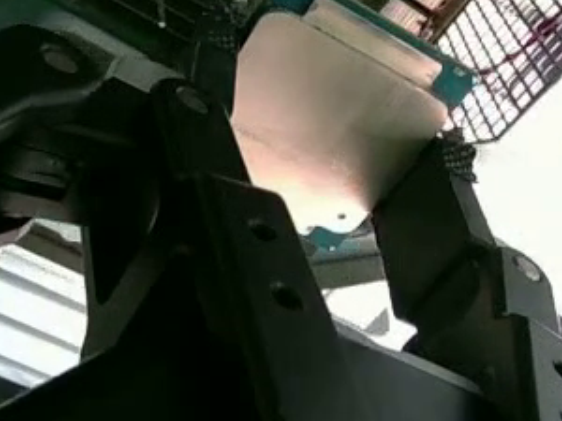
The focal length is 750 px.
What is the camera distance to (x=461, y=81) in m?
0.140

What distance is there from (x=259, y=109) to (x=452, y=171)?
0.125 feet

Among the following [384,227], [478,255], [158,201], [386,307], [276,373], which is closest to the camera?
[276,373]

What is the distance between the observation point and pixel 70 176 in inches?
4.03

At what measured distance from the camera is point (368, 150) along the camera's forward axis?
0.147 meters

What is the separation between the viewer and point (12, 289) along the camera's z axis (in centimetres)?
49.5

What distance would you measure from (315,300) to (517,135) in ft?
0.518

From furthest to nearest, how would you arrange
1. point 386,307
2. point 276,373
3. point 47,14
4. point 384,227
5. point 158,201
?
point 47,14, point 386,307, point 384,227, point 158,201, point 276,373

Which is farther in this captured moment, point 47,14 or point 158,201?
point 47,14

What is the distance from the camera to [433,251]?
0.134m

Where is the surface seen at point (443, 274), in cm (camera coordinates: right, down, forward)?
(2.8, 1.1, 13.0)

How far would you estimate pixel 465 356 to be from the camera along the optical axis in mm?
107

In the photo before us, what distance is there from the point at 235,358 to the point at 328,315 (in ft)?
0.041

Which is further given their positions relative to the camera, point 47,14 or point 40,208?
point 47,14

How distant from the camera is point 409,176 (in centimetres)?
14.9

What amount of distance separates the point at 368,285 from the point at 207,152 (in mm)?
172

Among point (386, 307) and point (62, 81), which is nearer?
point (62, 81)

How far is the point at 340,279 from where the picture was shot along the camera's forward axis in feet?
0.866

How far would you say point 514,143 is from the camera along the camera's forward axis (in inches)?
8.75

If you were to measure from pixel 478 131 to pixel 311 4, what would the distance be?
0.134m

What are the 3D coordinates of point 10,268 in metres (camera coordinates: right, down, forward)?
(-0.177, 0.038, 0.484)

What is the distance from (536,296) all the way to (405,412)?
1.60 inches

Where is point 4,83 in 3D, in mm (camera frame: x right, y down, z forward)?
(-35, -16, 93)
